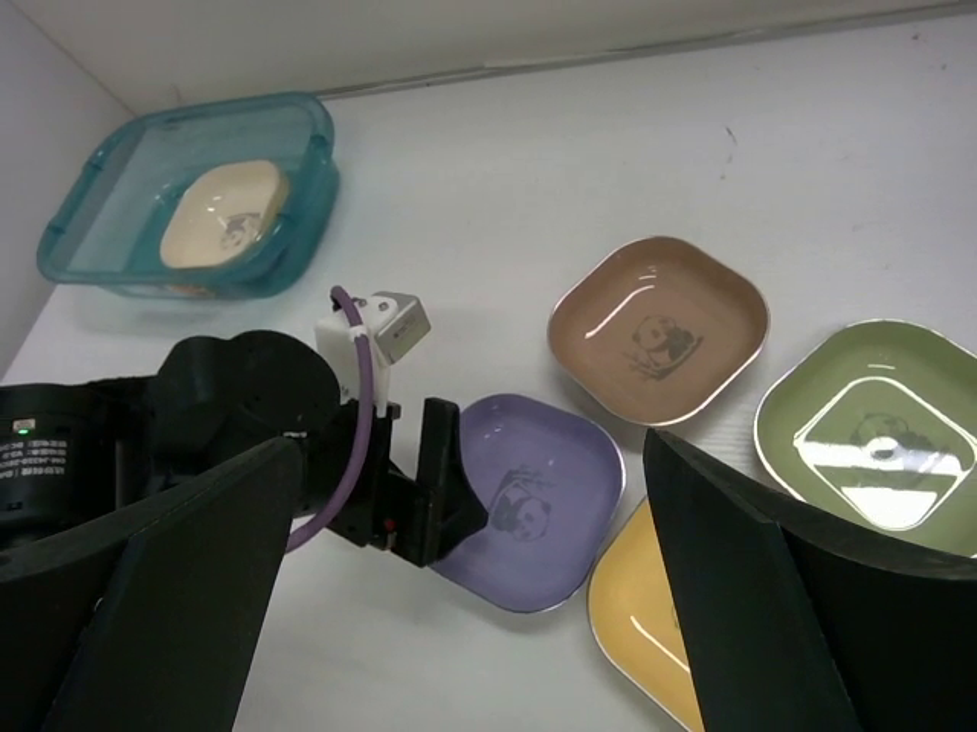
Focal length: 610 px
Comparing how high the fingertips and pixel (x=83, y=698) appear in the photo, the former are higher.
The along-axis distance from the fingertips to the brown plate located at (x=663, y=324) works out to 25.6 centimeters.
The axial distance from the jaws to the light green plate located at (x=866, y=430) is 14.2 centimeters.
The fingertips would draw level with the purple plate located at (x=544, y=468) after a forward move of 15.7 centimeters.
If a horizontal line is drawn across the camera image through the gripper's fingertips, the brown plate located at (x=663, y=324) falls above it.
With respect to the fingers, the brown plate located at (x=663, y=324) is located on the right.
